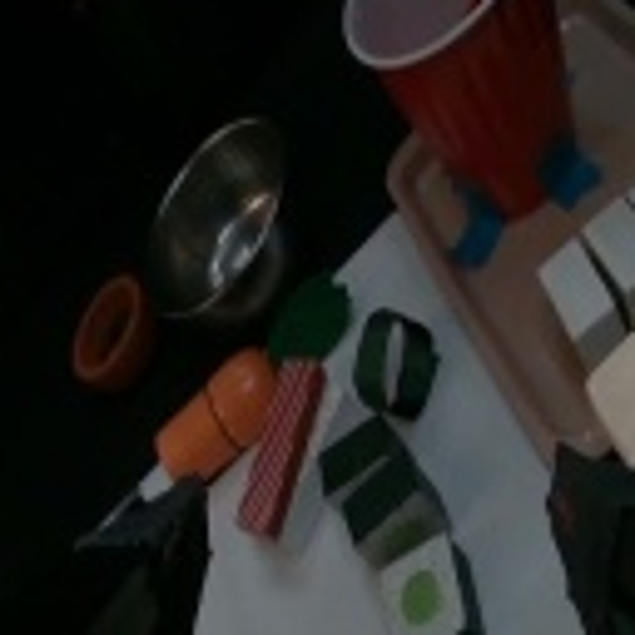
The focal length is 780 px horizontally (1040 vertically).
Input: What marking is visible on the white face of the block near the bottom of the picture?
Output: The white face bears a light green round spot.
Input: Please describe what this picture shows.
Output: The picture shows a dimly lit dark surface holding a metal bowl, an orange ring-shaped object, a toy carrot, dark green pieces and a red-and-white patterned strip on a white sheet, beside a tray with a red cup and white blocks.
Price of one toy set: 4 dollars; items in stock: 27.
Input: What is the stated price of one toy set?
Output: 4 dollars
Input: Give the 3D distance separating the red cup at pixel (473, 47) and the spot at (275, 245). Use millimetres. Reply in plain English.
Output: Just about 170 mm.
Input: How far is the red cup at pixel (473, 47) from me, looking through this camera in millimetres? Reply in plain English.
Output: Depth: 343 mm.
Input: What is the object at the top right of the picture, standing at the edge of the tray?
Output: It is a red cup with a white rim.
